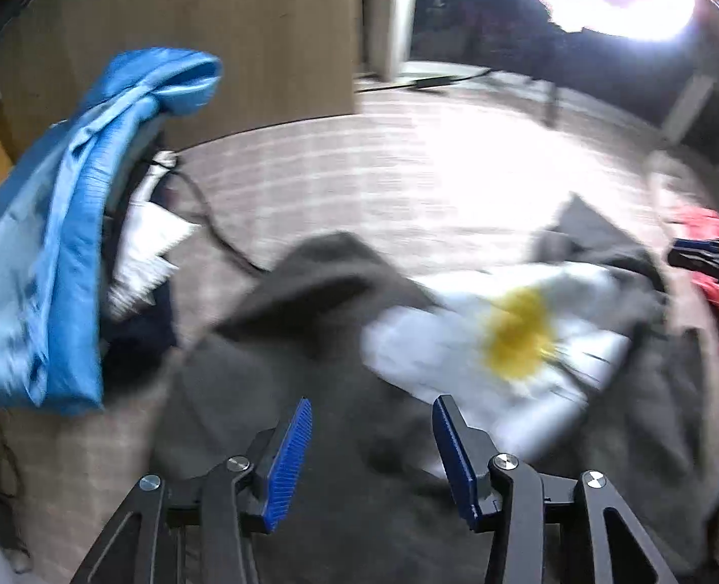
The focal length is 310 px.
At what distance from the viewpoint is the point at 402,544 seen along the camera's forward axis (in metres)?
0.12

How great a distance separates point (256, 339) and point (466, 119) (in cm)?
33.3

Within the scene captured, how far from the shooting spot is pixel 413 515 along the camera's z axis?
0.432 feet

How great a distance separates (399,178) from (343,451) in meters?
0.21

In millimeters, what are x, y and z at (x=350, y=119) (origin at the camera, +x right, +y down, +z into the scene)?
(-10, -189, 298)

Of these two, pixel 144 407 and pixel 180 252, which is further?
pixel 180 252

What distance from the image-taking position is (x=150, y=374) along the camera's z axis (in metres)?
0.16

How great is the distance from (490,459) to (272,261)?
6.97 inches

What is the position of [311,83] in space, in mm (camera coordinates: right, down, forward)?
(-55, -233, 282)

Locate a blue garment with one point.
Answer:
[47, 256]

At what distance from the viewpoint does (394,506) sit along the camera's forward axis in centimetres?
13.4

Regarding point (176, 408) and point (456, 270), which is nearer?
point (176, 408)

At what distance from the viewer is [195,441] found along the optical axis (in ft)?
0.47

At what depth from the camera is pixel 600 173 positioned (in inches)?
11.35

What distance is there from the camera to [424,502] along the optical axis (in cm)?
13.6

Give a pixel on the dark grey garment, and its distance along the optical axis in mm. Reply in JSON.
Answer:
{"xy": [285, 383], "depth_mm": 166}

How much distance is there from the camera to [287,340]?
0.18 meters

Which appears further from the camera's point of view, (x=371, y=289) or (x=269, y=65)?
(x=269, y=65)

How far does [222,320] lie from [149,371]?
0.06m
